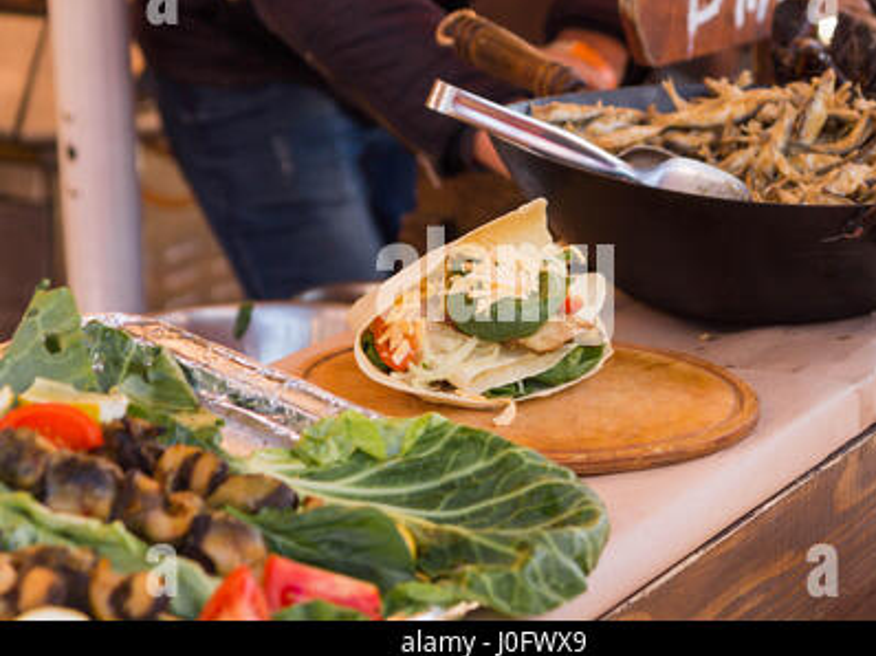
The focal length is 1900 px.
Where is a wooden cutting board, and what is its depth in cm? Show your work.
Location: (584, 412)
Edge pixels: (276, 364), (756, 421)
Span in pixels = sqrt((756 - 276)^2 + (421 - 364)^2) = 483 px
Physical span ≈ 30.5 cm
Depth = focal length * physical span / span in pixels = 1900 * 30.5 / 483 = 120.0 cm
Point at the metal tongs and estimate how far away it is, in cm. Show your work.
Location: (586, 150)
Edge pixels: (428, 100), (749, 199)
Span in pixels = sqrt((749 - 428)^2 + (199 - 100)^2) = 336 px
Physical span ≈ 23.0 cm
Depth = focal length * physical span / span in pixels = 1900 * 23.0 / 336 = 130.1 cm
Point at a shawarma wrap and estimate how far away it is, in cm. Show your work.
Location: (485, 318)
Edge pixels: (355, 344), (604, 293)
Span in pixels = sqrt((604 - 355)^2 + (344 - 293)^2) = 254 px
Physical span ≈ 16.1 cm
Depth = focal length * physical span / span in pixels = 1900 * 16.1 / 254 = 120.4 cm
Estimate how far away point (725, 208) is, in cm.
124.6
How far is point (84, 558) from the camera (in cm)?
90.5
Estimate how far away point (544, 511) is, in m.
1.009
